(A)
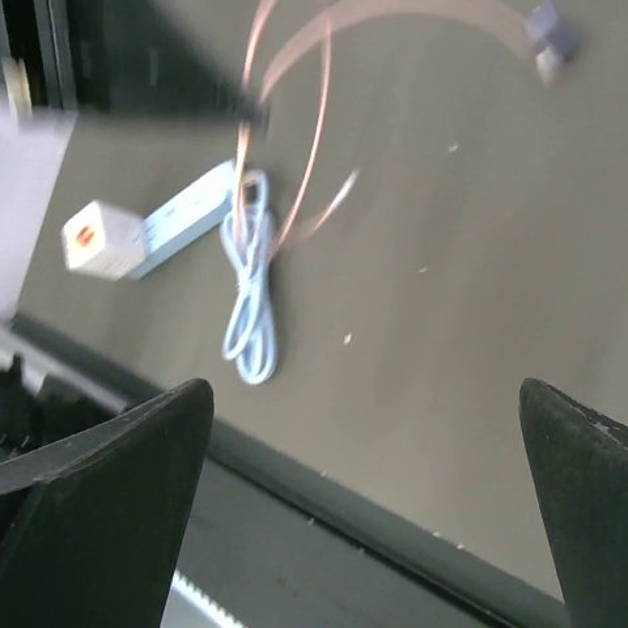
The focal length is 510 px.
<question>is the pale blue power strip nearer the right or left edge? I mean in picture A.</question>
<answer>left</answer>
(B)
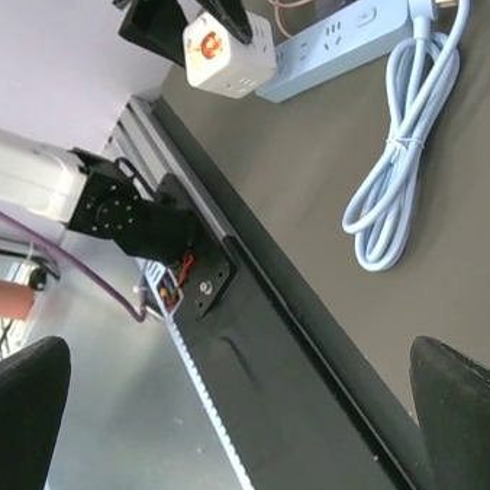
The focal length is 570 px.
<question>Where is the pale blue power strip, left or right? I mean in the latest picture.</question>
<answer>right</answer>
